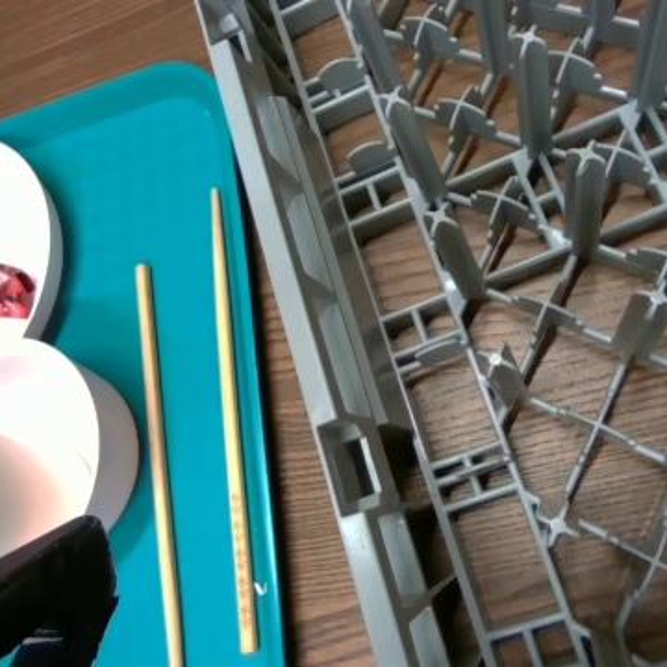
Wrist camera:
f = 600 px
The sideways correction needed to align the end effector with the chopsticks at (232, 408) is 3.3 inches to the left.
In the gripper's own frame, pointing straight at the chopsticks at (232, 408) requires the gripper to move down.
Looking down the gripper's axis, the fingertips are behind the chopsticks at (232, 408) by 7.3 inches.
